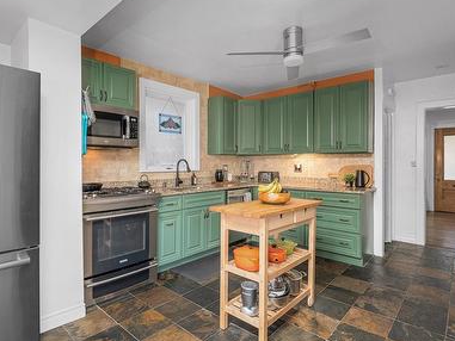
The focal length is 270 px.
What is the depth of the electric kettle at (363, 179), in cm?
381.2
